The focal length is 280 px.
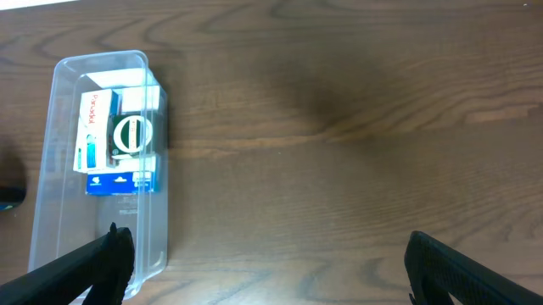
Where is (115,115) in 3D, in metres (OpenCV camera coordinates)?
(-0.226, -0.053, 0.404)

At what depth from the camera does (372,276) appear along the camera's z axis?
0.383 metres

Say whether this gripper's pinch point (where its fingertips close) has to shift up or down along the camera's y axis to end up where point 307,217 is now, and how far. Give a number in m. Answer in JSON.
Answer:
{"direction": "down", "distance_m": 0.063}

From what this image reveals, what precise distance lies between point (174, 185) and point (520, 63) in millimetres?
603

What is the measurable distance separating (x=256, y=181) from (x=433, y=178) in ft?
0.878

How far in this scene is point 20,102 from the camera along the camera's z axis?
0.480m

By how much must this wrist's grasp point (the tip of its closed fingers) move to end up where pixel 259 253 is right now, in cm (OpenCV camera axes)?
(-1.4, 11.4, 30.3)

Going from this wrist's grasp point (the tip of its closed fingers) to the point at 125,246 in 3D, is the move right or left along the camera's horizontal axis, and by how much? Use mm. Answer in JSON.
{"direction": "left", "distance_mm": 48}

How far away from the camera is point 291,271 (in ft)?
1.279

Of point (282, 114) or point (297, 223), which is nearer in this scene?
point (297, 223)

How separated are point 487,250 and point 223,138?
418 millimetres

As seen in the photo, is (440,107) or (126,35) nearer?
(440,107)

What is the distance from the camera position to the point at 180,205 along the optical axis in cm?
42.1

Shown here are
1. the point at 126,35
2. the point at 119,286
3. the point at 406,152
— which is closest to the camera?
the point at 119,286

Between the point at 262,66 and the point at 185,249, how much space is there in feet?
1.053

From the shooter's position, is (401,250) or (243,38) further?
(243,38)

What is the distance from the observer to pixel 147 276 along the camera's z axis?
33.7 centimetres

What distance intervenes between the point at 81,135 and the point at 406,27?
0.559 m

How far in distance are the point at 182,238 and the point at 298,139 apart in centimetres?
23.2

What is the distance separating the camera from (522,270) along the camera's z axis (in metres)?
0.376

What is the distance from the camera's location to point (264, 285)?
38.7cm

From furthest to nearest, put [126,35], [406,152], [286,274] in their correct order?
1. [126,35]
2. [406,152]
3. [286,274]

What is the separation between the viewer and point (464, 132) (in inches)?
16.92

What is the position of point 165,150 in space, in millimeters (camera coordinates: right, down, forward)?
(-162, -1, 428)

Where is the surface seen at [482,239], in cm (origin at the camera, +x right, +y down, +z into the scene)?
(30.4, 12.6, 38.8)

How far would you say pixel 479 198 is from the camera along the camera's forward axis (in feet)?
1.321

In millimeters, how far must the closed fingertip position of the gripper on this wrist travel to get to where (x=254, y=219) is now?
324
